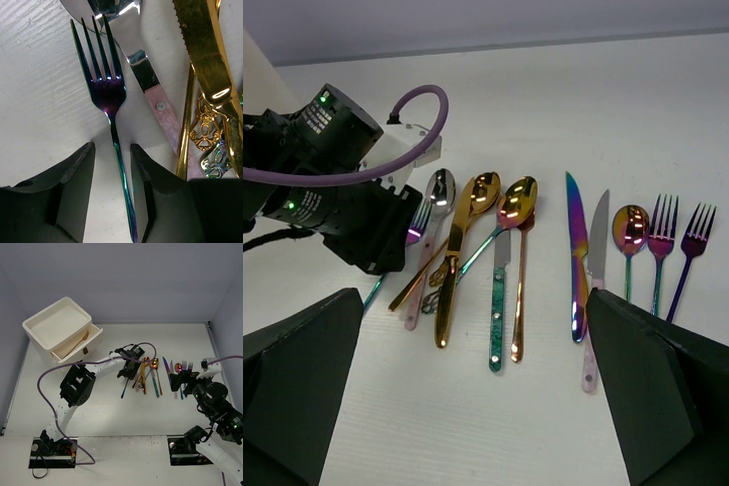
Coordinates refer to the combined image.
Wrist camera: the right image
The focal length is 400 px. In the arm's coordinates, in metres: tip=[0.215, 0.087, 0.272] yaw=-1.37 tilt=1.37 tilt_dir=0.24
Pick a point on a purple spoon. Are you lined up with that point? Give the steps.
Purple spoon: at (630, 233)
Where the gripper would land, going straight down: (533, 399)
Gap right in the picture ≈ 0.117 m
Gap up in the picture ≈ 0.161 m
Picture right, in the arm's axes = (cos(yaw), sin(yaw)) = (cos(-1.37), sin(-1.37)) = (0.199, -0.980)
Picture up, in the arm's axes = (-sin(yaw), cos(yaw)) = (0.980, 0.199)
Move = gap right · picture right + gap up · picture up = 0.117 · (0.199, -0.980) + 0.161 · (0.980, 0.199) = (0.181, -0.083) m
Goal = tip + move = (0.215, 0.087) + (0.181, -0.083) = (0.396, 0.004) m
Distance to move = √(0.181² + (-0.083)²) = 0.199 m
Lined up (within 0.02 m)? 0.199 ≥ 0.02, so no
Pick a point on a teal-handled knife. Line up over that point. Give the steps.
Teal-handled knife: at (498, 315)
Where the gripper would land, going straight down: (533, 399)
Gap right in the picture ≈ -0.031 m
Gap up in the picture ≈ 0.084 m
Picture right, in the arm's axes = (cos(yaw), sin(yaw)) = (cos(-1.37), sin(-1.37)) = (0.199, -0.980)
Picture up, in the arm's axes = (-sin(yaw), cos(yaw)) = (0.980, 0.199)
Move = gap right · picture right + gap up · picture up = -0.031 · (0.199, -0.980) + 0.084 · (0.980, 0.199) = (0.076, 0.047) m
Goal = tip + move = (0.215, 0.087) + (0.076, 0.047) = (0.291, 0.134) m
Distance to move = √(0.076² + 0.047²) = 0.089 m
Lined up to begin with (within 0.02 m)? 0.089 ≥ 0.02, so no
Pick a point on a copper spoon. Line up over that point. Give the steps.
Copper spoon: at (521, 294)
Where the gripper would land, going straight down: (533, 399)
Gap right in the picture ≈ -0.005 m
Gap up in the picture ≈ 0.108 m
Picture right, in the arm's axes = (cos(yaw), sin(yaw)) = (cos(-1.37), sin(-1.37)) = (0.199, -0.980)
Picture up, in the arm's axes = (-sin(yaw), cos(yaw)) = (0.980, 0.199)
Move = gap right · picture right + gap up · picture up = -0.005 · (0.199, -0.980) + 0.108 · (0.980, 0.199) = (0.105, 0.026) m
Goal = tip + move = (0.215, 0.087) + (0.105, 0.026) = (0.320, 0.113) m
Distance to move = √(0.105² + 0.026²) = 0.108 m
Lined up to begin with (within 0.02 m)? 0.108 ≥ 0.02, so no
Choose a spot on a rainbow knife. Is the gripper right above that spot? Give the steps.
Rainbow knife: at (575, 255)
Where the gripper would land, going straight down: (533, 399)
Gap right in the picture ≈ 0.059 m
Gap up in the picture ≈ 0.148 m
Picture right, in the arm's axes = (cos(yaw), sin(yaw)) = (cos(-1.37), sin(-1.37)) = (0.199, -0.980)
Picture up, in the arm's axes = (-sin(yaw), cos(yaw)) = (0.980, 0.199)
Move = gap right · picture right + gap up · picture up = 0.059 · (0.199, -0.980) + 0.148 · (0.980, 0.199) = (0.157, -0.028) m
Goal = tip + move = (0.215, 0.087) + (0.157, -0.028) = (0.372, 0.059) m
Distance to move = √(0.157² + (-0.028)²) = 0.159 m
Lined up (within 0.02 m)? 0.159 ≥ 0.02, so no
